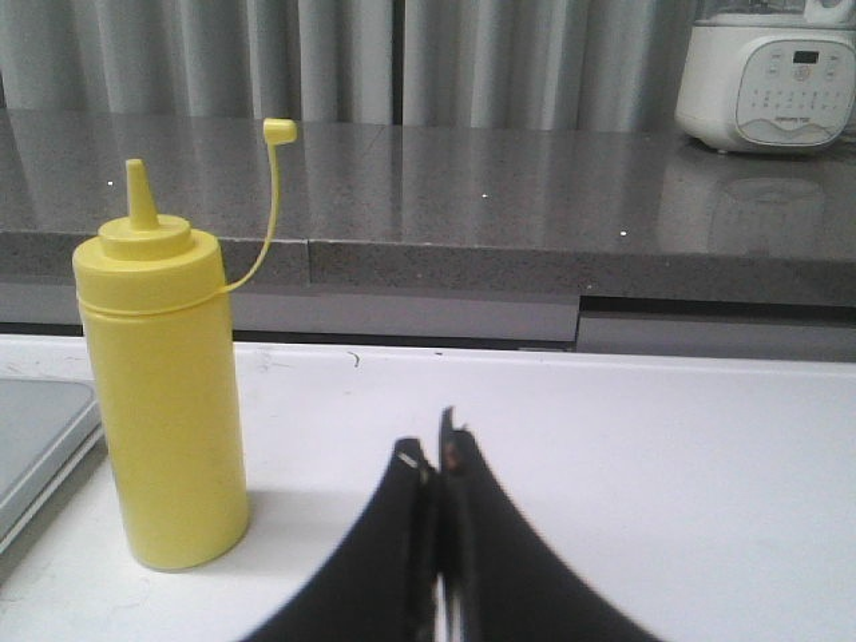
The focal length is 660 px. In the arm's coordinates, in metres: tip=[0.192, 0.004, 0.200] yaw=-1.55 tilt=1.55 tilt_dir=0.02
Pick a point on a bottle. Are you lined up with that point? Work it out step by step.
Bottle: pixel (153, 290)
Where the gripper would land if lowered vertically: below the picture
Offset right in the picture ≈ -0.119 m
Offset up in the picture ≈ 0.162 m
Picture right, in the arm's axes = (cos(yaw), sin(yaw)) = (cos(-1.55), sin(-1.55)) = (0.021, -1.000)
Picture up, in the arm's axes = (-sin(yaw), cos(yaw)) = (1.000, 0.021)
Move = offset right * picture right + offset up * picture up = -0.119 * (0.021, -1.000) + 0.162 * (1.000, 0.021) = (0.160, 0.122) m
Target = tip + move = (0.192, 0.004) + (0.160, 0.122) = (0.352, 0.126) m
Length of the move = sqrt(0.160^2 + 0.122^2) = 0.201 m
Lined up (within 0.02 m)? 0.201 >= 0.02, so no
